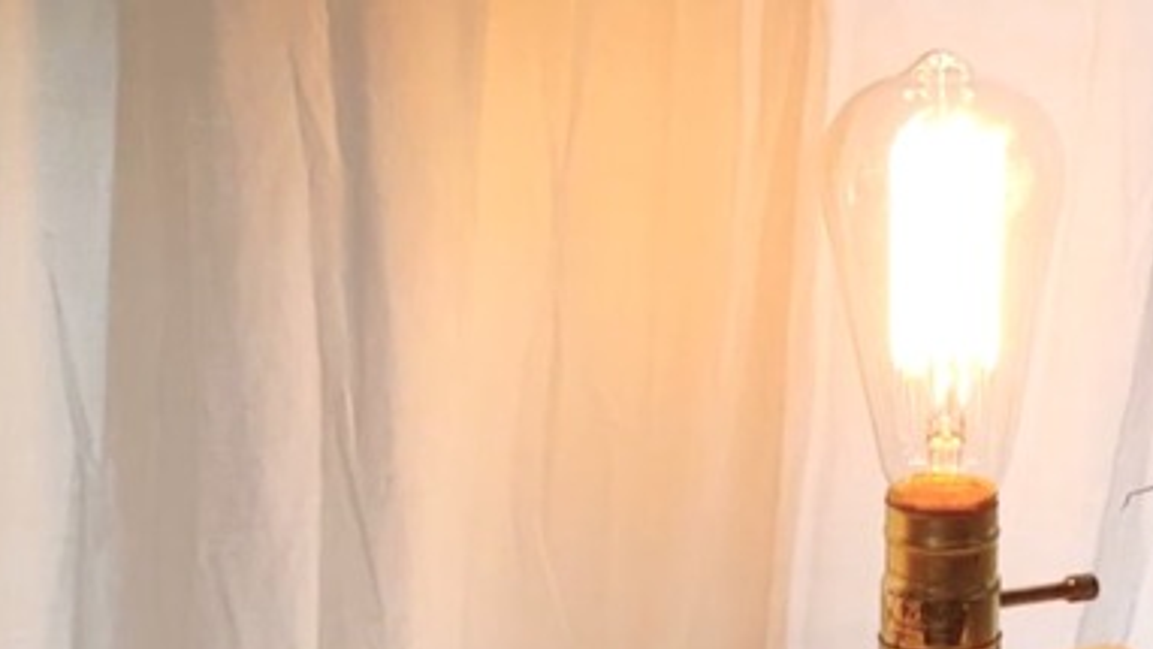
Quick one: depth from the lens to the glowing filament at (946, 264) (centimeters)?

I'd estimate 89.8 centimeters.

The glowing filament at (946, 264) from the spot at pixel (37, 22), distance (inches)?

It comes to 11.7 inches.

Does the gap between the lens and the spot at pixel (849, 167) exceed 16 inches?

yes

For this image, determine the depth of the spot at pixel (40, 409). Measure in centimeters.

The depth is 101.4 centimeters.

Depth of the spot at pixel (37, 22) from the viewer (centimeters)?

Roughly 98.6 centimeters from the viewpoint.

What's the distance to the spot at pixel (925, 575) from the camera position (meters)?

Somewhere near 0.861 meters.

